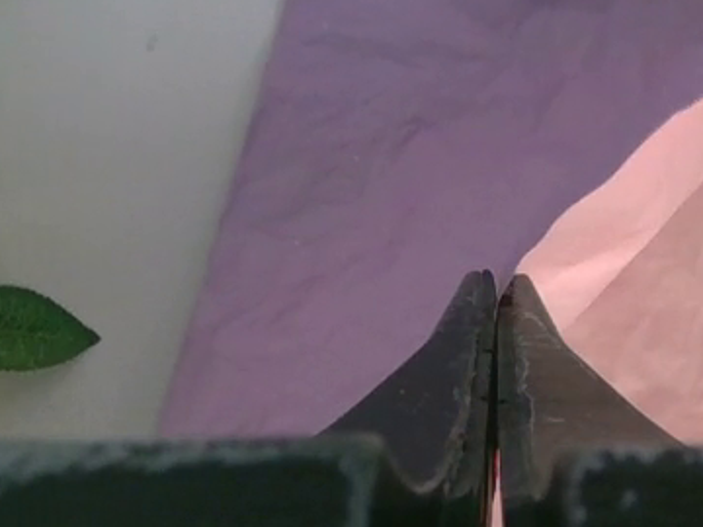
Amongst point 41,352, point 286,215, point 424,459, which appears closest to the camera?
point 424,459

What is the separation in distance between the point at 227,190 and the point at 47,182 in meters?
0.064

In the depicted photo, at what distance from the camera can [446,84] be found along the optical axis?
38.0cm

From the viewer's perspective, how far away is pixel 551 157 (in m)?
0.383

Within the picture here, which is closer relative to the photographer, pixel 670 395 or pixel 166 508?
pixel 166 508

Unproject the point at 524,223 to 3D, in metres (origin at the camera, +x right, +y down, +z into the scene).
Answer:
(0.078, -0.018, 0.373)

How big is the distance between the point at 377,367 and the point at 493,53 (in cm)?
15.7

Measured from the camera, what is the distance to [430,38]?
0.383m

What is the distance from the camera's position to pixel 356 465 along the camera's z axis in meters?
0.035

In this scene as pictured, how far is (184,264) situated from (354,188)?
0.244 ft

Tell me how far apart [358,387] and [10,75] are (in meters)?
0.179

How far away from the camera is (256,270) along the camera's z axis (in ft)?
1.128

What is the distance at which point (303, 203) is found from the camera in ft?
1.160

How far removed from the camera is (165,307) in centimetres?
33.4

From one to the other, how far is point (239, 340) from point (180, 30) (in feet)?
0.430

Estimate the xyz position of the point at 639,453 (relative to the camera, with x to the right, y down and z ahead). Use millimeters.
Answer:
(11, 8, 32)

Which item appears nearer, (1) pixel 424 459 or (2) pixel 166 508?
(2) pixel 166 508

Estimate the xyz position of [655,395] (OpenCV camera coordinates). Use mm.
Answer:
(137, 60, 366)

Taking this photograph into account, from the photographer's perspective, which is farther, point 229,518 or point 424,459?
point 424,459

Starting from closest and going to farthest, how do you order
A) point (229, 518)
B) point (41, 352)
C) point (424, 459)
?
point (229, 518) < point (424, 459) < point (41, 352)

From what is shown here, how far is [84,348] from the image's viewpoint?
0.323m

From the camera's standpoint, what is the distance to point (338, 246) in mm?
353

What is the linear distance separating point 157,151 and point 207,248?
1.73 inches
